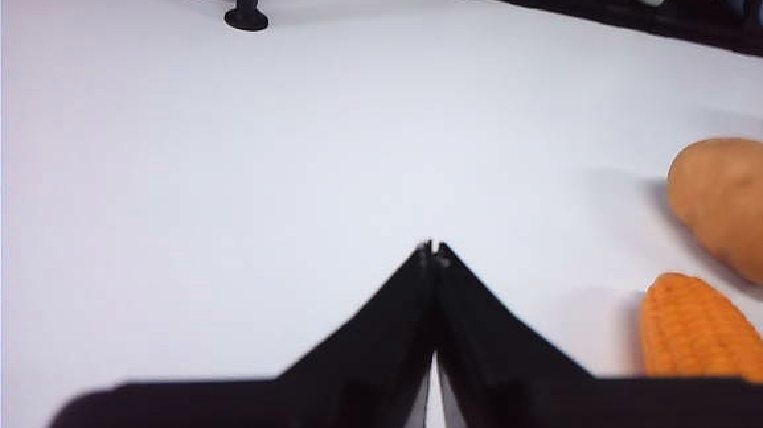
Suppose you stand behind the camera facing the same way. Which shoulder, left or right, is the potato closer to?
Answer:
right
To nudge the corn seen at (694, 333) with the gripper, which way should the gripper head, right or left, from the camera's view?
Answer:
right
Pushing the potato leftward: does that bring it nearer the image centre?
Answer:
yes
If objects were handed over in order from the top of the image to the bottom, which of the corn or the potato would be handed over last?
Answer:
the corn
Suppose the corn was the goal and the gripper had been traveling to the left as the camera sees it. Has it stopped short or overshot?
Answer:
overshot
